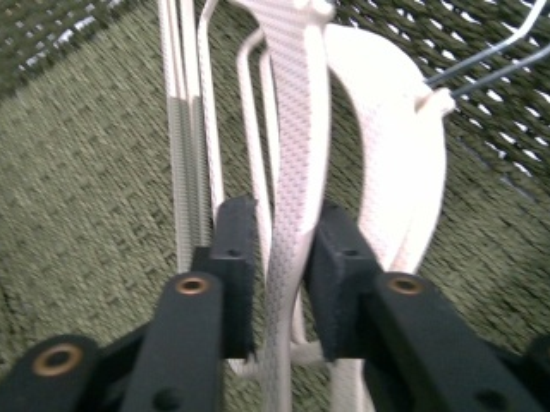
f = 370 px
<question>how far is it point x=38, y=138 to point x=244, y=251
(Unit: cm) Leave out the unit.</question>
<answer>22.3</answer>
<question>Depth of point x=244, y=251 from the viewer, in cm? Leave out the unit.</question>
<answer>8.0</answer>
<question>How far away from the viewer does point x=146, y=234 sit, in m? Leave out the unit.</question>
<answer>0.205</answer>
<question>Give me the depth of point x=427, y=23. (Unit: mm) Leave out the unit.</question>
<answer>177</answer>
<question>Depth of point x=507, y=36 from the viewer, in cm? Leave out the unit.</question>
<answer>15.3</answer>
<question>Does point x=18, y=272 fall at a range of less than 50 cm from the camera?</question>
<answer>yes</answer>
